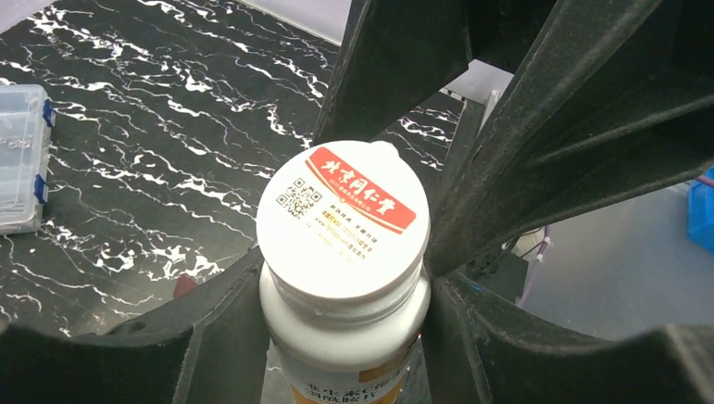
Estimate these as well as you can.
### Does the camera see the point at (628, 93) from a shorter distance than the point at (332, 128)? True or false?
true

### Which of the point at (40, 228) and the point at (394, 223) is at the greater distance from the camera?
point at (40, 228)

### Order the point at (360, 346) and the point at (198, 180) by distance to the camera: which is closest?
point at (360, 346)

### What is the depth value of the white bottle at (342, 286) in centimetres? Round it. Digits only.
8

